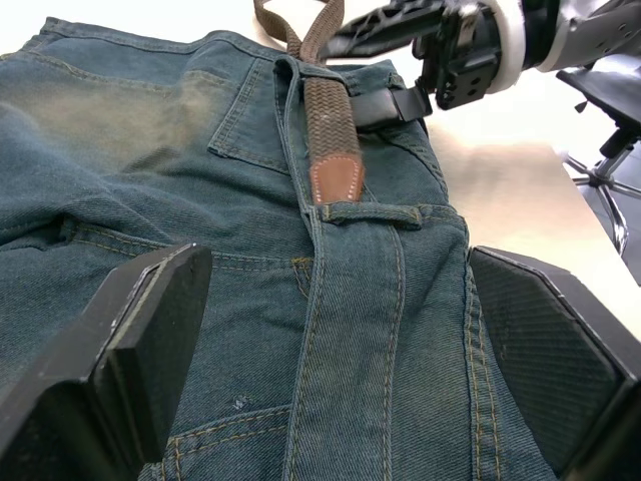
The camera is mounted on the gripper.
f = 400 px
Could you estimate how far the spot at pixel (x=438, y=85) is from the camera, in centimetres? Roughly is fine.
25
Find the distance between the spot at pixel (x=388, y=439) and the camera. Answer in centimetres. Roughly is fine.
14
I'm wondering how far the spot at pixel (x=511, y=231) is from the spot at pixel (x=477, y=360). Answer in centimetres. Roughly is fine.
13
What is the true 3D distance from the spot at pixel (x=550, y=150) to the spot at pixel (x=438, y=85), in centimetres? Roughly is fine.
15
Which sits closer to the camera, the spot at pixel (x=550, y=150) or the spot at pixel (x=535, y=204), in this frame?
spot at pixel (x=535, y=204)
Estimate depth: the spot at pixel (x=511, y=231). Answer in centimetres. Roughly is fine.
27
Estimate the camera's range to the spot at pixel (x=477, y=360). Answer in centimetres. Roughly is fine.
17
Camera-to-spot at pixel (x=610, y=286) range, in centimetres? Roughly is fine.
24
